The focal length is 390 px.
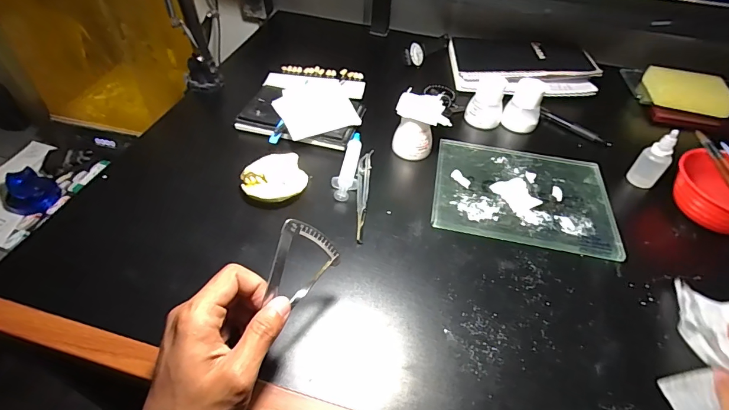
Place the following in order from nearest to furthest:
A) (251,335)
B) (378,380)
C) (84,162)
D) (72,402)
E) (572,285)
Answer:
(251,335) → (378,380) → (572,285) → (84,162) → (72,402)

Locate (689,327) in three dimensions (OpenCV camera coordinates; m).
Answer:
(0.286, 0.108, 0.344)

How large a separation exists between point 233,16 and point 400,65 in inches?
15.09

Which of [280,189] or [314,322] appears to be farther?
[280,189]

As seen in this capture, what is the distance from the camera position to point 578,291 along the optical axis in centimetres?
38.0

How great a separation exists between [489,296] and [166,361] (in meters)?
0.275

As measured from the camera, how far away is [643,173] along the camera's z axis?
48.9 centimetres

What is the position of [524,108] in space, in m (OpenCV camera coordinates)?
(0.220, -0.132, 0.540)

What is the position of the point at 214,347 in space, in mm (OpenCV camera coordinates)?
(-100, 94, 261)

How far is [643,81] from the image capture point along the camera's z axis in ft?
2.022

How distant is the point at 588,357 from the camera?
1.102 feet

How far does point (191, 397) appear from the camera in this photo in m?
0.244

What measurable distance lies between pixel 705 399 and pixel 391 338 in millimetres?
257

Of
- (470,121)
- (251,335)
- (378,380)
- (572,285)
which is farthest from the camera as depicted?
(470,121)

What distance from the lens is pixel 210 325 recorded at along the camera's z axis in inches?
10.36

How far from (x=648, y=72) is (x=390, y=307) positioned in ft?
1.881

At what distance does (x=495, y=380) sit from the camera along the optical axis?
320 mm

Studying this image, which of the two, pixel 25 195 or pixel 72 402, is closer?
pixel 25 195

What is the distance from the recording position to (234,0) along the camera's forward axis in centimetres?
78.3

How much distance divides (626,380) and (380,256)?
0.233 meters

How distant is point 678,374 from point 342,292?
294 millimetres

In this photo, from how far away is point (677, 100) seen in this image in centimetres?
57.6

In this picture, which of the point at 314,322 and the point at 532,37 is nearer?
the point at 314,322
